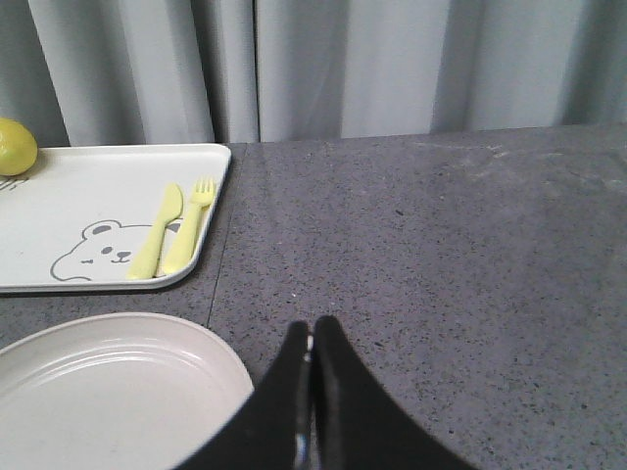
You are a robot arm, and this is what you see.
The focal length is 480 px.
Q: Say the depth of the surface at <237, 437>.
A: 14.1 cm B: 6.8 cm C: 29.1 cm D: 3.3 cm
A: B
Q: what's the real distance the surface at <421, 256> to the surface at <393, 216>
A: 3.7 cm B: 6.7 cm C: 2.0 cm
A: B
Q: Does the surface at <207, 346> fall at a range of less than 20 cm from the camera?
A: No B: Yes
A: A
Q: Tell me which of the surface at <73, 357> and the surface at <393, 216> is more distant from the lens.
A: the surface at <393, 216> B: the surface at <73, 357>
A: A
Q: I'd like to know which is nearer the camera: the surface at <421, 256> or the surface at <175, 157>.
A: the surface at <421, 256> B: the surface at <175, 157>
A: A
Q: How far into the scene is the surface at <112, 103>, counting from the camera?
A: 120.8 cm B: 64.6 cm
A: B
